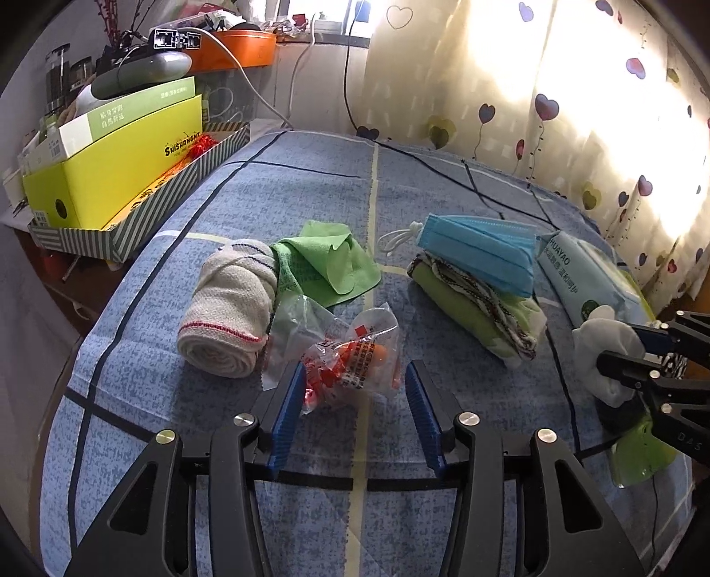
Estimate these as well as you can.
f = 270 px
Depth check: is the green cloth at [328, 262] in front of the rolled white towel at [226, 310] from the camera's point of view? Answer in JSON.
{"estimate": false}
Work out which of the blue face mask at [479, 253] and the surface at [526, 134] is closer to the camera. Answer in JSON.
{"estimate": "blue face mask at [479, 253]"}
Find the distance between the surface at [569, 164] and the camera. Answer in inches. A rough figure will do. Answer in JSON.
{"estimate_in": 17}
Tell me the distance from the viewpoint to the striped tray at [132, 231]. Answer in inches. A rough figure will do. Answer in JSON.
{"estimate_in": 7}
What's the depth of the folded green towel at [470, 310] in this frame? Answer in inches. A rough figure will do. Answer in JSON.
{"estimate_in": 7}
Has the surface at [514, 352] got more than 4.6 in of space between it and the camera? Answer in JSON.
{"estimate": true}
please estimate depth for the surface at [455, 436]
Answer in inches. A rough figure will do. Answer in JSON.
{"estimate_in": 3}
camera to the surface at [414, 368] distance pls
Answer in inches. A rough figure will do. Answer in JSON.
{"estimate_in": 4}
